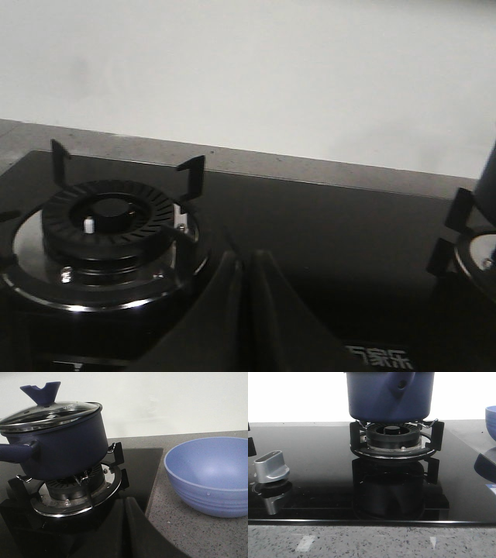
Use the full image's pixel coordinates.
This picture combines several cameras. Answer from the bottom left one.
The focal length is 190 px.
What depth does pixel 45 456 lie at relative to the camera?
277 mm

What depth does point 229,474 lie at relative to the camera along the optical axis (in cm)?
31.4

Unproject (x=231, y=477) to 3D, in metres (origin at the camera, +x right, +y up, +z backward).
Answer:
(0.173, -0.026, -0.311)

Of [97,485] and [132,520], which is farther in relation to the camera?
[97,485]

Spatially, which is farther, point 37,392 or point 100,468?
point 100,468

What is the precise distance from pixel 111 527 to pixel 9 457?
200 mm

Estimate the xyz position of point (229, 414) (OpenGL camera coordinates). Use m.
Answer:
(0.282, 0.126, -0.521)

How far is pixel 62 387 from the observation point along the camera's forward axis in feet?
1.880

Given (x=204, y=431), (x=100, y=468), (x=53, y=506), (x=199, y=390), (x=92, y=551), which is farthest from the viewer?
(x=204, y=431)

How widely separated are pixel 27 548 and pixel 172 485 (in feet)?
0.706

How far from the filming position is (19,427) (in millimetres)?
256

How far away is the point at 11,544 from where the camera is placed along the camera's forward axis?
27.3cm

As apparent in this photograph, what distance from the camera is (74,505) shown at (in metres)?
0.320

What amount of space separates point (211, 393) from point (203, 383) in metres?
0.036

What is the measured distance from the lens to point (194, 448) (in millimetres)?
315

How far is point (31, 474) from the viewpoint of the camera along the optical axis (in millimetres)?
304

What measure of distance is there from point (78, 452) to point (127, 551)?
0.215m
